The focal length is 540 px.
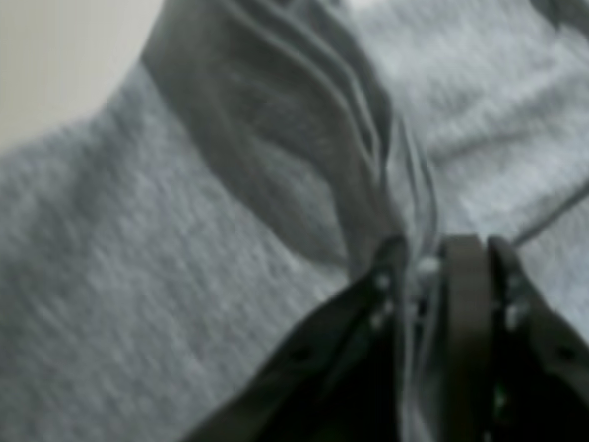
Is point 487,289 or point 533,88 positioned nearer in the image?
point 487,289

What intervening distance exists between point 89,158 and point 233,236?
5.5 centimetres

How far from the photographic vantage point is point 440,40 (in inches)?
8.29

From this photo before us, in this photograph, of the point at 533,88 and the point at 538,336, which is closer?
the point at 538,336

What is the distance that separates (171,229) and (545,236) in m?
0.130

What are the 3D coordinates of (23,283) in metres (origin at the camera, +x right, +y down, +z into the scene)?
(-0.077, 0.020, 0.184)

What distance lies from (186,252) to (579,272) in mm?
137

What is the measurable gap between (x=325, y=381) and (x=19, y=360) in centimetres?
13.2

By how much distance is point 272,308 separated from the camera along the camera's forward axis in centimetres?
16.7

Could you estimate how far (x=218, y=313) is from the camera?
175mm

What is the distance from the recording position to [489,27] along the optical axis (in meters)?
0.211

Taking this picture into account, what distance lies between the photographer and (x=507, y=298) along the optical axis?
91 millimetres

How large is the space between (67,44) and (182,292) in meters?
0.094

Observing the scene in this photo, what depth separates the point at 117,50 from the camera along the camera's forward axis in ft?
0.693

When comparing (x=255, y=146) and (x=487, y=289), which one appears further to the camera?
(x=255, y=146)

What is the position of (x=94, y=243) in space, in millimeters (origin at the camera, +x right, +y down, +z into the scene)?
(-59, 8, 188)

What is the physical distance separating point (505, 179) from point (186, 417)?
5.26 inches

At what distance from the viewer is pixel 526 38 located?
0.209 metres

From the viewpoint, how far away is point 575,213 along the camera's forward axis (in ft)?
0.630

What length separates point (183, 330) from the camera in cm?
17.9

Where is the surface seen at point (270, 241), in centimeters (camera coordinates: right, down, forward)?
(-0.6, 0.7, 17.2)
